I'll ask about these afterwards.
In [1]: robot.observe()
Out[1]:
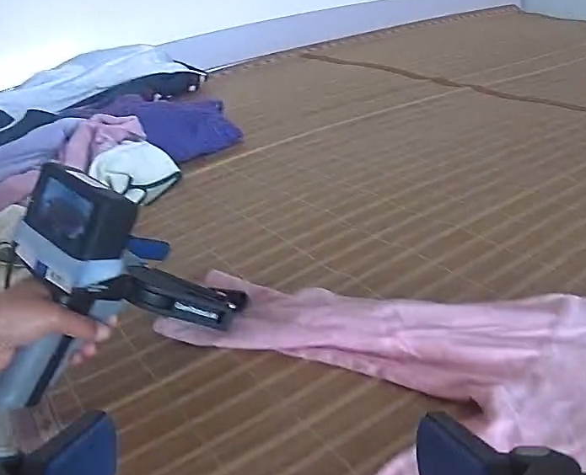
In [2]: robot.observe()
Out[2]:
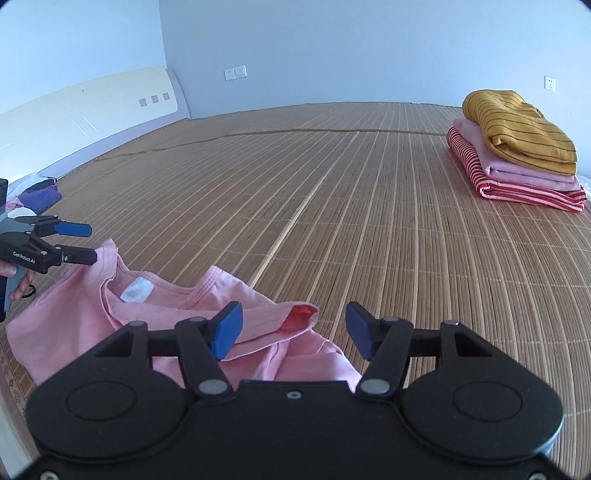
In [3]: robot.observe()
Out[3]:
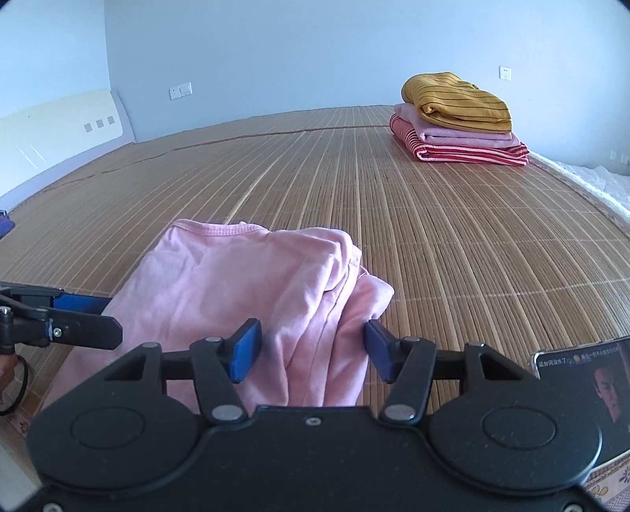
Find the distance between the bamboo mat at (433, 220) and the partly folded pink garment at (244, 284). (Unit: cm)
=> Around 18 cm.
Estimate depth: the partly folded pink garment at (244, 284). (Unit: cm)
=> The depth is 16 cm.
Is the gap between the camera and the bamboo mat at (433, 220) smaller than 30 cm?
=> yes
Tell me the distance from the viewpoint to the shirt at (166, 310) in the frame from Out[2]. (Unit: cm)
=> Looks like 19 cm.
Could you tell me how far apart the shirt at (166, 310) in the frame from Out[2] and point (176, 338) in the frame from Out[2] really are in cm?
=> ~13 cm
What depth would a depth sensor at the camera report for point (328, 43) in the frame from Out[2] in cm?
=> 132 cm from the camera.
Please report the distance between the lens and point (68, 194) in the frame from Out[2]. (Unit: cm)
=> Roughly 72 cm from the viewpoint.
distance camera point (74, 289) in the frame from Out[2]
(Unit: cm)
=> Its depth is about 24 cm.
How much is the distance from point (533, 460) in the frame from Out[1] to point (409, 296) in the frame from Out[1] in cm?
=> Around 41 cm, point to point.
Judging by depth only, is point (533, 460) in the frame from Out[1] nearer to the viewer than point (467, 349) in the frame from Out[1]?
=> yes
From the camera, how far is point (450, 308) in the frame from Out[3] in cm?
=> I'd say 17 cm.
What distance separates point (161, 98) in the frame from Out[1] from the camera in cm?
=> Depth: 122 cm.
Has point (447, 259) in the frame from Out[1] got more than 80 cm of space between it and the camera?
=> no
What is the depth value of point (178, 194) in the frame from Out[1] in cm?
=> 78 cm from the camera.
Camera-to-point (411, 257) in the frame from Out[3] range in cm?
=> I'd estimate 22 cm.
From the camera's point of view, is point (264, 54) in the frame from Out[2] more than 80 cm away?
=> yes
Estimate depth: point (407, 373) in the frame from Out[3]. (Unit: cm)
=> Somewhere near 7 cm.
